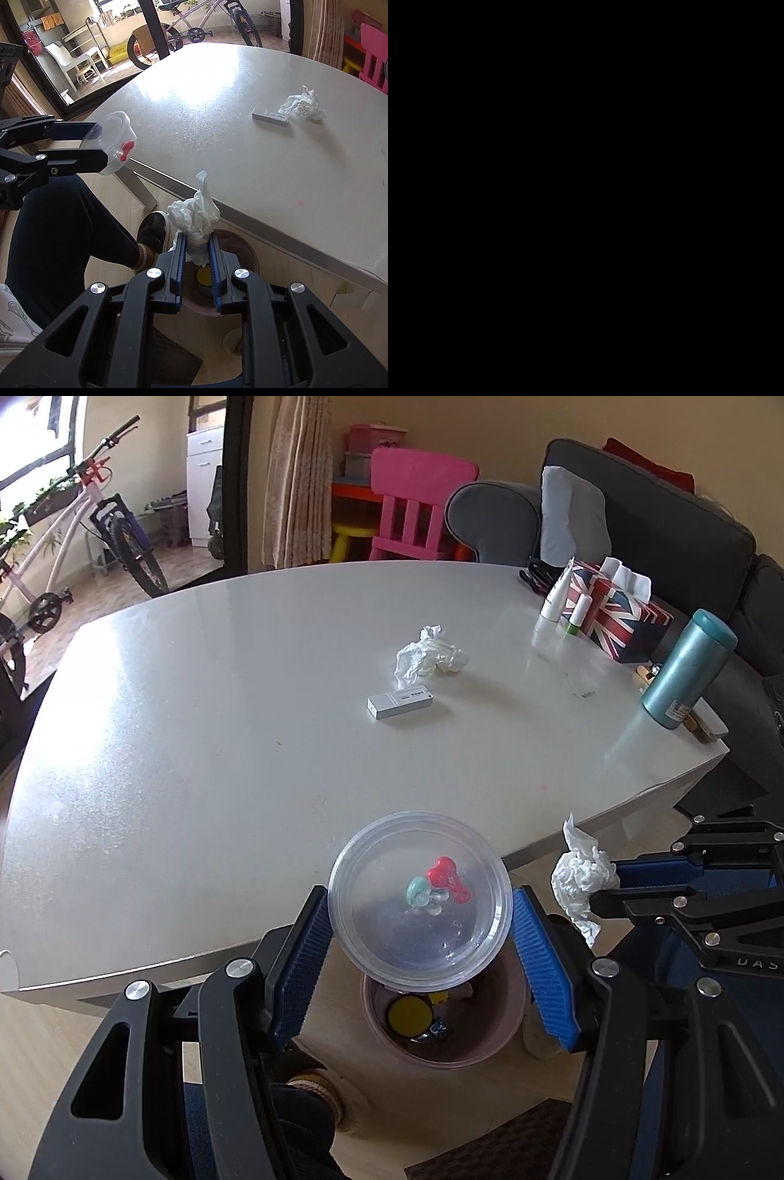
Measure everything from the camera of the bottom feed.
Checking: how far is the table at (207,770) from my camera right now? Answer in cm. Around 26.7 cm.
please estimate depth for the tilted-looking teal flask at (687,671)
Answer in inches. I'd estimate 12.5 in.
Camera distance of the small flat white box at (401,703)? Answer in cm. The small flat white box at (401,703) sits about 31.8 cm away.
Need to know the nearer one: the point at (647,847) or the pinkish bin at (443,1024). The pinkish bin at (443,1024) is the nearer one.
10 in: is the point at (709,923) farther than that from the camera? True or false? false
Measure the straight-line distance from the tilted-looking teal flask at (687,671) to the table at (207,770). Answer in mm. Looks like 507 mm.
